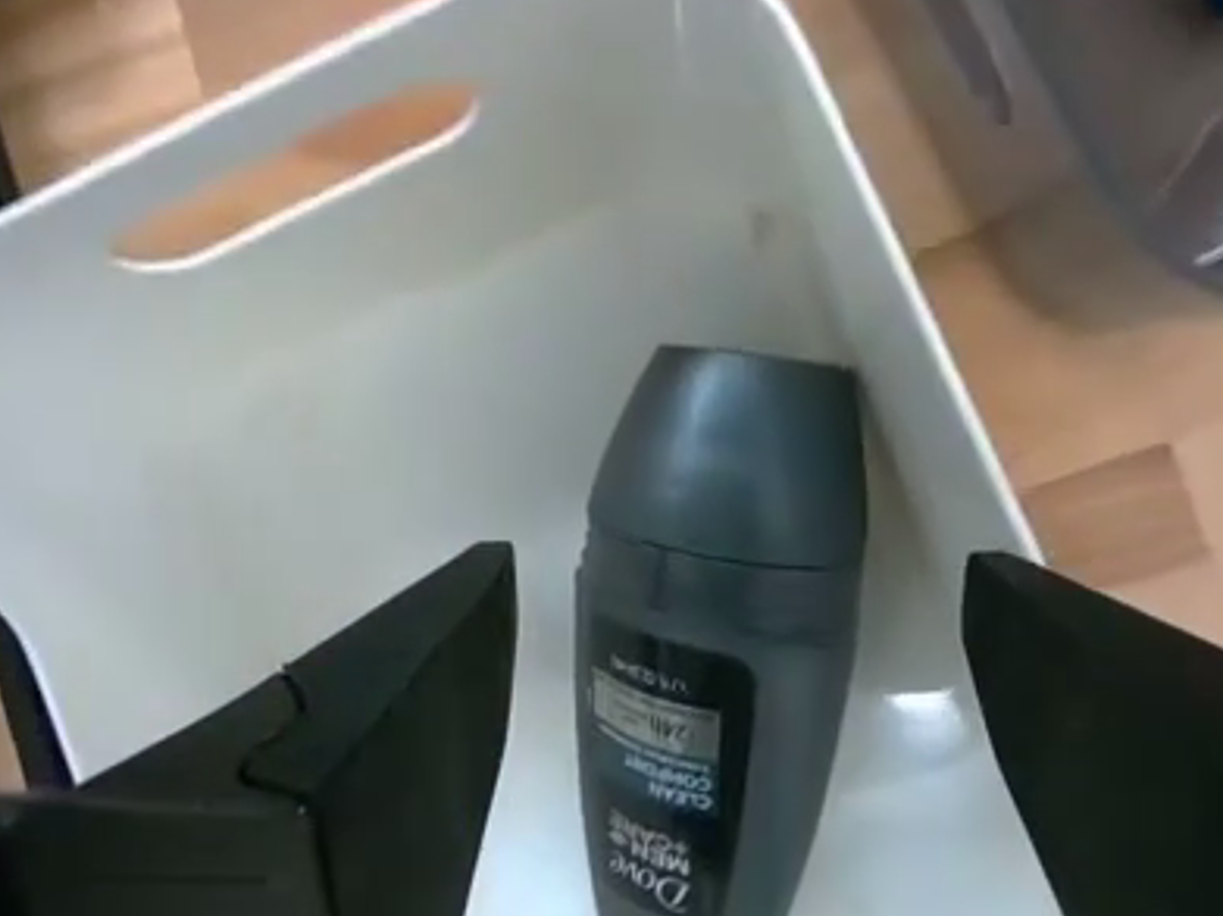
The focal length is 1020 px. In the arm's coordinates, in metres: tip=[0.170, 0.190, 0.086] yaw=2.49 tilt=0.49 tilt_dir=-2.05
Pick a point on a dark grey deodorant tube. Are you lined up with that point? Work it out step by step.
Dark grey deodorant tube: pixel (720, 564)
Spot straight below the gripper: (744, 580)
Error right in the picture ≈ -0.003 m
Error up in the picture ≈ 0.003 m
Picture right, in the arm's axes = (cos(yaw), sin(yaw)) = (cos(2.49), sin(2.49)) = (-0.795, 0.606)
Picture up, in the arm's axes = (-sin(yaw), cos(yaw)) = (-0.606, -0.795)
Move = error right × picture right + error up × picture up = -0.003 × (-0.795, 0.606) + 0.003 × (-0.606, -0.795) = (0.001, -0.004) m
Goal = tip + move = (0.170, 0.190) + (0.001, -0.004) = (0.171, 0.186) m
Length of the move = √(0.001² + (-0.004)²) = 0.004 m
Lined up (within 0.02 m)? 0.004 < 0.02, so yes
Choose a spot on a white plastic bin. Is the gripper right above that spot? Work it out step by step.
White plastic bin: pixel (192, 445)
Spot straight below the gripper: (744, 580)
Error right in the picture ≈ -0.107 m
Error up in the picture ≈ 0.024 m
Picture right, in the arm's axes = (cos(yaw), sin(yaw)) = (cos(2.49), sin(2.49)) = (-0.795, 0.606)
Picture up, in the arm's axes = (-sin(yaw), cos(yaw)) = (-0.606, -0.795)
Move = error right × picture right + error up × picture up = -0.107 × (-0.795, 0.606) + 0.024 × (-0.606, -0.795) = (0.071, -0.084) m
Goal = tip + move = (0.170, 0.190) + (0.071, -0.084) = (0.241, 0.106) m
Length of the move = √(0.071² + (-0.084)²) = 0.110 m
Lined up (within 0.02 m)? 0.110 ≥ 0.02, so no
